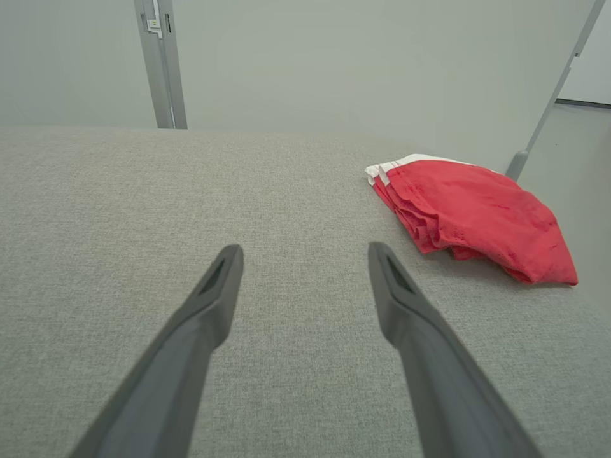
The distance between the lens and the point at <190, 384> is 6.6 cm.
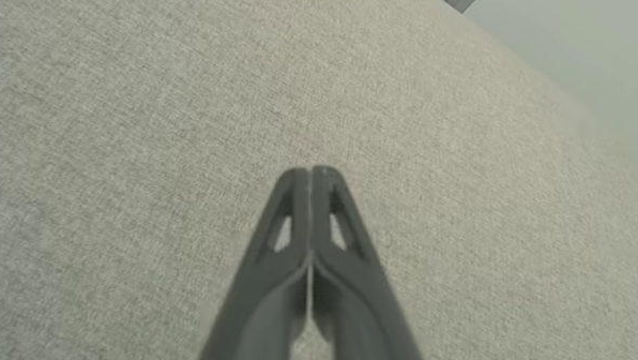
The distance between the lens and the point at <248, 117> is 21.8 cm.
